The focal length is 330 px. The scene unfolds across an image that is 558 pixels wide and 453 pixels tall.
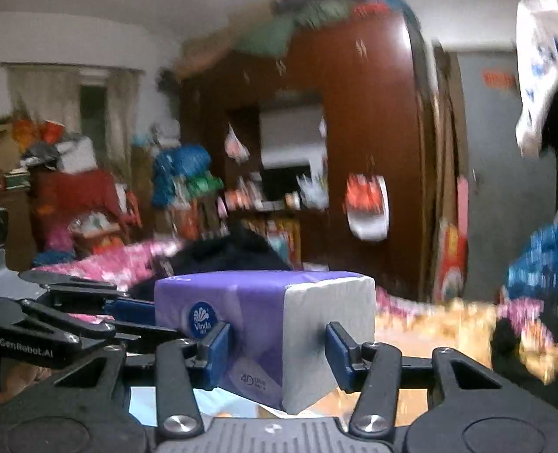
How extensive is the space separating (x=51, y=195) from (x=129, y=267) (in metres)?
1.437

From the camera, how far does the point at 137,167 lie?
349.5 cm

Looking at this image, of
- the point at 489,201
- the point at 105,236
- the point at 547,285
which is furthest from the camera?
the point at 105,236

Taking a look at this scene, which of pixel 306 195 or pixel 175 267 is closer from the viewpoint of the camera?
pixel 175 267

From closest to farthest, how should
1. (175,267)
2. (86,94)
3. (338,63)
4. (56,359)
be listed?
(56,359), (175,267), (338,63), (86,94)

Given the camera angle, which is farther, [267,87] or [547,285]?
[267,87]

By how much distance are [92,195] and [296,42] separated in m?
2.347

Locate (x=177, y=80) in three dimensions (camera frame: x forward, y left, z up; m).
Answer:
(3.572, 1.224, 1.799)

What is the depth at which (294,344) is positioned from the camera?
0.480ft

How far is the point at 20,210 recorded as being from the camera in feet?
7.286

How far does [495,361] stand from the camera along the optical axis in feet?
2.490

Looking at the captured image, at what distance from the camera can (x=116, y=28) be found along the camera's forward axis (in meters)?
3.163

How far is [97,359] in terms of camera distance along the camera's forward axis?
8.2 centimetres

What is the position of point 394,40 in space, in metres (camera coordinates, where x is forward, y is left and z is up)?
(2.064, -0.857, 1.411)

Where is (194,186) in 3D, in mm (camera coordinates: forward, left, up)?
(3150, 828, 404)

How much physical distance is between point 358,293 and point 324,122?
2552 millimetres

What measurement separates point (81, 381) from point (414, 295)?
248.0 cm

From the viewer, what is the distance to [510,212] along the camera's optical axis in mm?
2014

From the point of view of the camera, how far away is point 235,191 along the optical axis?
3.357 m

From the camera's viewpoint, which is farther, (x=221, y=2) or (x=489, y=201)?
(x=221, y=2)

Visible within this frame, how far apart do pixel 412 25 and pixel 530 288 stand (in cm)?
218.1

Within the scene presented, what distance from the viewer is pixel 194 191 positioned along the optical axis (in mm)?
3137

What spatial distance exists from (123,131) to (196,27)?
5.425 feet
